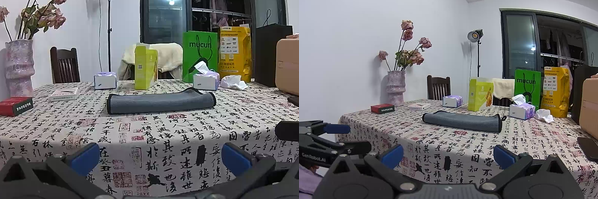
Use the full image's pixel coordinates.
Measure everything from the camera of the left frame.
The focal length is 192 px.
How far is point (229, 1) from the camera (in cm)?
331.2
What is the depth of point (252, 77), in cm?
105.7
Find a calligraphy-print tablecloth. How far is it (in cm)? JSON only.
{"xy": [162, 139], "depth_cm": 33.2}
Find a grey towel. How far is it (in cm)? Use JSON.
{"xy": [161, 101], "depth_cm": 48.8}
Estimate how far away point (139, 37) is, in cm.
224.2
